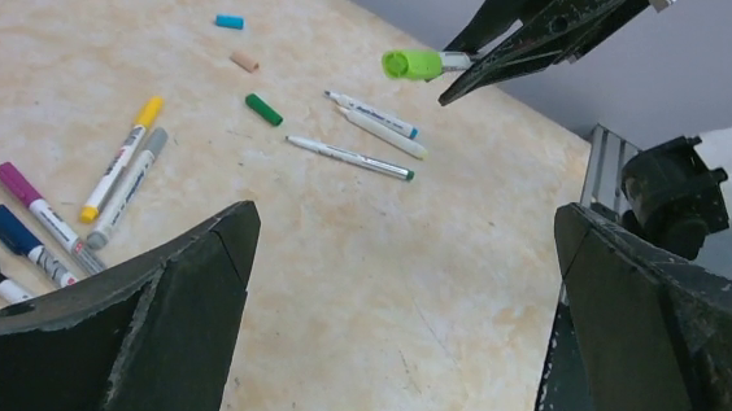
Looking at this frame, how far are the fingertips from the lime-green cap seen at <402, 65>?
A) 36 mm
B) 25 mm
C) 53 mm
D) 78 mm
Answer:
D
Tool tip moves 400 mm along its heading. Still short of the green cap seen at <252, 99> afterwards?
A) No
B) Yes
Answer:
A
Is the blue cap seen at <1, 221> on the left or right of the gripper as seen in the photo?
A) left
B) right
Answer:
A
Range to the blue cap seen at <1, 221>?
A) 78 mm
B) 315 mm
C) 157 mm
Answer:
B
